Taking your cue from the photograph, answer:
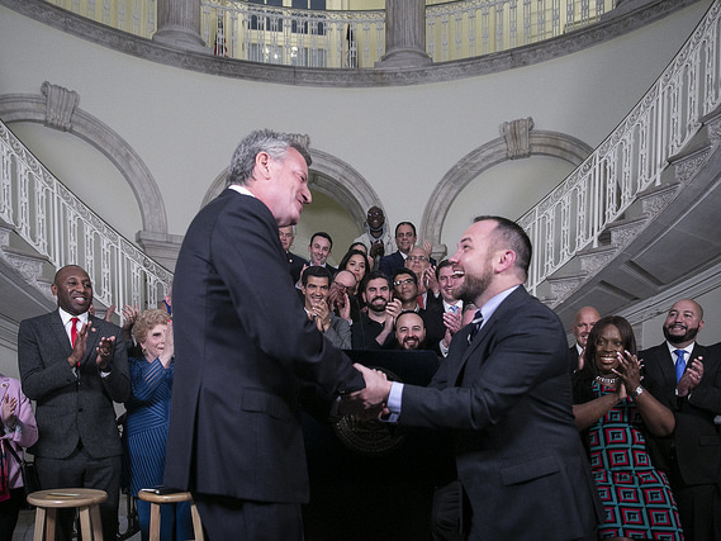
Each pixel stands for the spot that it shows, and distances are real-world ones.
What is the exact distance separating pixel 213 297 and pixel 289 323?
0.81 feet

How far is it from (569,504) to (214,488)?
973mm

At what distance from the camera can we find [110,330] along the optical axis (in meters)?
4.59

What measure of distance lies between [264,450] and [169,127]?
9.52 meters

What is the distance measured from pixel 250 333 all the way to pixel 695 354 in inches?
136

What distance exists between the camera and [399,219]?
37.8ft

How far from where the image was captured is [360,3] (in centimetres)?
1461

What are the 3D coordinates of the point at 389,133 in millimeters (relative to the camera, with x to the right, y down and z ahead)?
(415, -1944, 11689)

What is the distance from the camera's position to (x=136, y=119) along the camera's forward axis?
1090cm

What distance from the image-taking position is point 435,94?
1166 cm

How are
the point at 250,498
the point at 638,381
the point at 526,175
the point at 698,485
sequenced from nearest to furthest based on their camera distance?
the point at 250,498 → the point at 638,381 → the point at 698,485 → the point at 526,175

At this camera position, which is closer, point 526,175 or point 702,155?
point 702,155

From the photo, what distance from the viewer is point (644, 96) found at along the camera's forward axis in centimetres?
781

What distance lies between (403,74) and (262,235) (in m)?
9.85

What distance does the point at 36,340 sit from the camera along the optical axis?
171 inches

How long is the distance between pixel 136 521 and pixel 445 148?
7.20m

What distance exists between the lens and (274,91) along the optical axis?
11635 mm

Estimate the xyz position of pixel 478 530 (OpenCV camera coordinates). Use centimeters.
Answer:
(34, 74, 235)

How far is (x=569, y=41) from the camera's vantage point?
428 inches

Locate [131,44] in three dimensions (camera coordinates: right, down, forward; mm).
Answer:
(-3001, -2952, 10833)

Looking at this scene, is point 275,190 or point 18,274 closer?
point 275,190

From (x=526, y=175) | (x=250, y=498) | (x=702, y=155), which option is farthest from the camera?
(x=526, y=175)

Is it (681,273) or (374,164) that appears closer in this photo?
(681,273)
